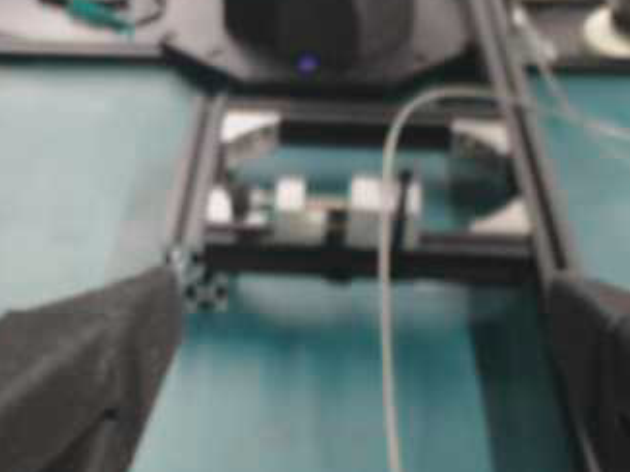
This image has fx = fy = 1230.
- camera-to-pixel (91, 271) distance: 59 cm
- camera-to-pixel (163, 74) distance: 78 cm
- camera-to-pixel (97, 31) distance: 83 cm
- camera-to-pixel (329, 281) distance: 56 cm
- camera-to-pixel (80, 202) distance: 64 cm
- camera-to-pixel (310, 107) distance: 67 cm
